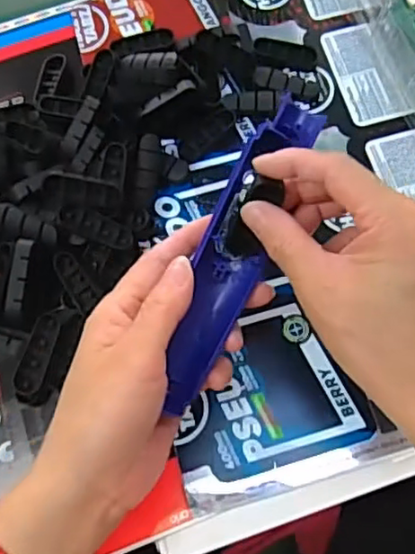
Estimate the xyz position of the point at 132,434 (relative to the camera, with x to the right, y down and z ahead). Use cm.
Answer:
(-3.3, 7.0, 28.2)

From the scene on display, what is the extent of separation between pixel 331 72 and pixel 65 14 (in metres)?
0.21

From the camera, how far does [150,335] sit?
0.28 m

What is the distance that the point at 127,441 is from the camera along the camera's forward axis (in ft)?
0.92

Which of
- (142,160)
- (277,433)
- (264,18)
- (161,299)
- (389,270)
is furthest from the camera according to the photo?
(264,18)

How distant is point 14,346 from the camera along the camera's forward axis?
37.8cm

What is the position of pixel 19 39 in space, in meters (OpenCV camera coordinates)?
(-0.143, -0.180, 0.458)

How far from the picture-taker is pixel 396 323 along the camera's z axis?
25.9cm

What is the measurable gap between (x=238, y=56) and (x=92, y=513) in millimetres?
317

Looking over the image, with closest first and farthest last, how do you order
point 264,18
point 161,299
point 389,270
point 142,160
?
point 389,270, point 161,299, point 142,160, point 264,18

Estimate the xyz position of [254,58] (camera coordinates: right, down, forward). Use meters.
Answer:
(0.034, -0.158, 0.433)

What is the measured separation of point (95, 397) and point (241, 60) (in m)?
0.28

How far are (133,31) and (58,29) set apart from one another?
57 mm

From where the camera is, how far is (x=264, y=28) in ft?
1.49

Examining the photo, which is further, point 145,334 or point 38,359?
point 38,359

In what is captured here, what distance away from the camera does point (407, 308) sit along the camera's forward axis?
0.26 meters

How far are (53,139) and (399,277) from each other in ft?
0.80

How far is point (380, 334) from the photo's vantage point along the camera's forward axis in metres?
0.26

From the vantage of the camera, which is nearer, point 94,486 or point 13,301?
point 94,486

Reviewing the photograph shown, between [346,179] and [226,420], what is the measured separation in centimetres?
16.7

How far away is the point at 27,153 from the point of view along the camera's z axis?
1.322 feet

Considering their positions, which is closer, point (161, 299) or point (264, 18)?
point (161, 299)

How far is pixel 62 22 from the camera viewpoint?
1.504ft
